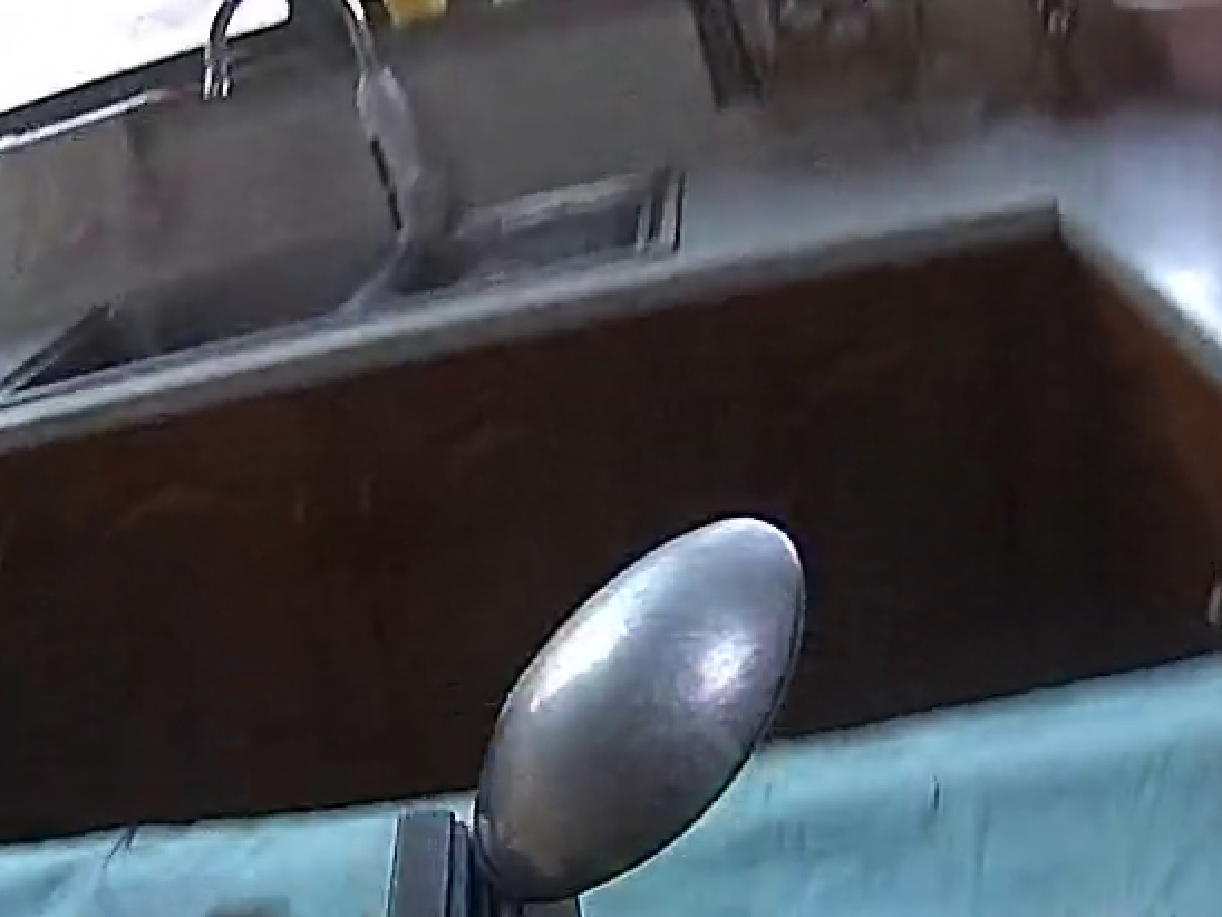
Along its longest axis, the spoon seen at (625, 730) measures 38 mm.
The image puts the spoon seen at (625, 730) at a depth of 107 mm.
The width of the spoon seen at (625, 730) is 19 mm.
